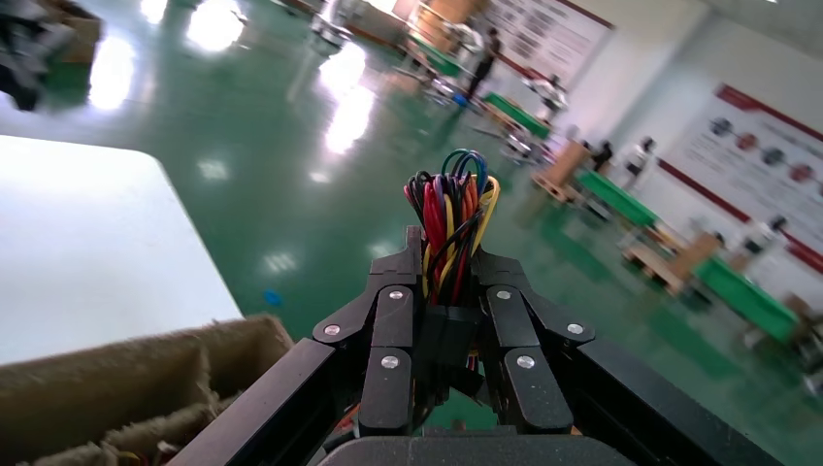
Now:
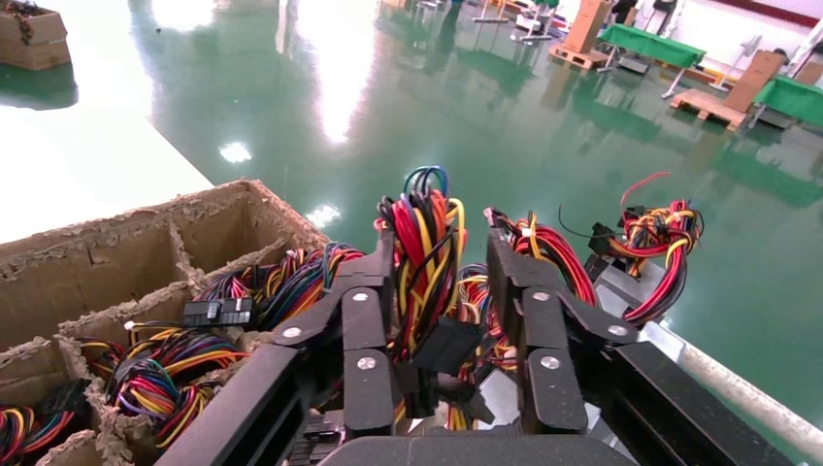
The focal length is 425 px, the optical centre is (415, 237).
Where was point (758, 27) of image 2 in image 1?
[704, 209]
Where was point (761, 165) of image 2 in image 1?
[689, 331]
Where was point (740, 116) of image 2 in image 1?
[676, 282]
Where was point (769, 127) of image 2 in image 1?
[701, 299]
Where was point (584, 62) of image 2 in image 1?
[559, 195]
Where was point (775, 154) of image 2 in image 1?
[702, 325]
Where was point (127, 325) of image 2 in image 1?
[160, 445]
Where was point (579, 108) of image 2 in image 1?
[546, 233]
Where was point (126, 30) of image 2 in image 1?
[156, 47]
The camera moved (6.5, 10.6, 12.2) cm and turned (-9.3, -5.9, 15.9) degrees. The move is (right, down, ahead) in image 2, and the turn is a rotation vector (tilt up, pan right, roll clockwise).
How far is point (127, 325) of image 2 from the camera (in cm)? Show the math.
Match in image 1: (160, 445)
Lens distortion: small
Without the rotation = (160, 445) rotated by (9.3, 5.9, -15.9) degrees = (280, 406)
Shift in x = 280 − 127 = 153 px
Pixels from centre = 280 − 415 = -135 px
Depth = (focal length × move right − pixels from centre × move ahead) / shift = (425 × 6.5 − (-135) × 12.2) / 153 = (2762.5 − (-1647)) / 153 = 4409.5 / 153 = 28.8 cm
